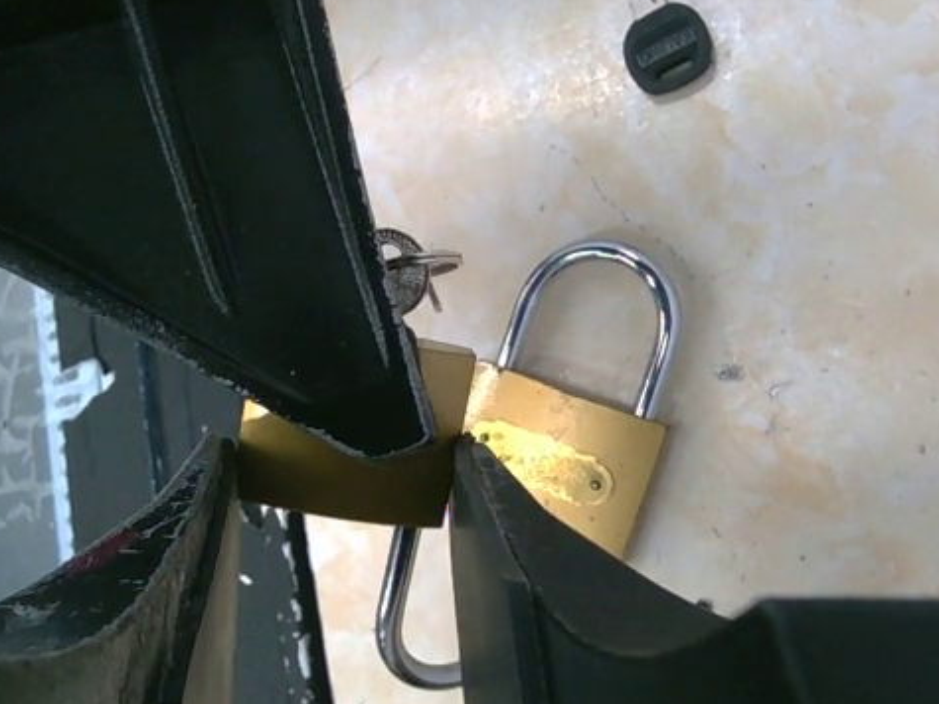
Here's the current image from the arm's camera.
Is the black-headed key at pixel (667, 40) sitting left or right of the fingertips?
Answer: right
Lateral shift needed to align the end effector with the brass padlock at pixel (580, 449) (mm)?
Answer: right: 65 millimetres
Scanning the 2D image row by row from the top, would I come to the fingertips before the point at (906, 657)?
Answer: yes
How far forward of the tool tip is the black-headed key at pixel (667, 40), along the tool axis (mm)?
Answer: 169 millimetres
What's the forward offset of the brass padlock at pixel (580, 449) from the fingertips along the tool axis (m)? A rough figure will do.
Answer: 0.07 metres
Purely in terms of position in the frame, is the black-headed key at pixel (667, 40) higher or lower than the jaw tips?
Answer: higher
